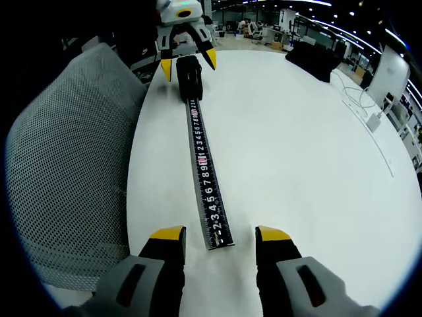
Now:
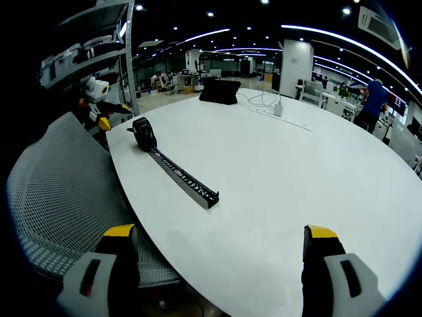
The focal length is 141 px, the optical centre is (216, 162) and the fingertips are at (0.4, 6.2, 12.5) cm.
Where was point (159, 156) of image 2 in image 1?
[195, 117]
